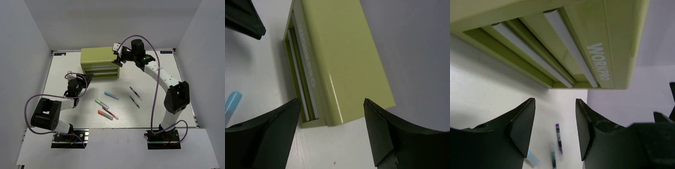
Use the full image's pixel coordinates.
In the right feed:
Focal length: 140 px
the blue marker @ (x=533, y=159) vs the dark pen @ (x=559, y=138) nearer ... blue marker
the surface at (x=528, y=116) distance to camera (millimetres) ... 117
depth to the surface at (x=575, y=13) (millimetres) ... 118
farther object (the surface at (x=475, y=10) | the surface at (x=630, y=79)) ... surface at (x=630, y=79)
nearest pick (the surface at (x=568, y=108), the surface at (x=477, y=110)) ... surface at (x=477, y=110)
d(the surface at (x=506, y=57), the dark pen @ (x=559, y=138)) (millimetres) ... 322
